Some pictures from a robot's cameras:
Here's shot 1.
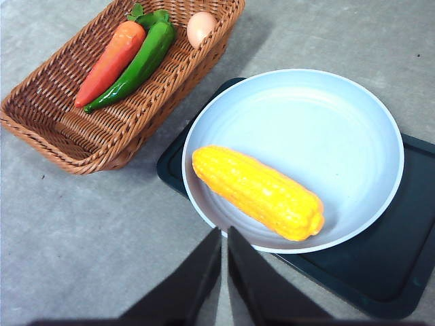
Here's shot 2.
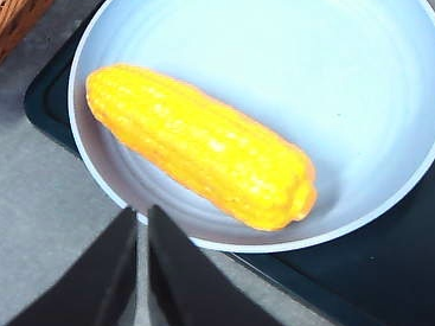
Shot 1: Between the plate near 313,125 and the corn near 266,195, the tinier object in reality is the corn.
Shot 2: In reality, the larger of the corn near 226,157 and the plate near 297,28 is the plate.
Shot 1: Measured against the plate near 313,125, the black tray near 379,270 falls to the right in the image.
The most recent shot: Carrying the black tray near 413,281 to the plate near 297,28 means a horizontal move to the left in the frame.
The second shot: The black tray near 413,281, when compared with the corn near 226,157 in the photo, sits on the right.
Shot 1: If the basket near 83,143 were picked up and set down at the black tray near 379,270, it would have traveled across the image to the right.
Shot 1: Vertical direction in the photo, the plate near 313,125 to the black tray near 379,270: down.
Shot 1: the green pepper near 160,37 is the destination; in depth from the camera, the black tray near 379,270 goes farther
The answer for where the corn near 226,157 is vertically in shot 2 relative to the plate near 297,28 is down.
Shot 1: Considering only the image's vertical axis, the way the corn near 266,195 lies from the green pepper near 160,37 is down.
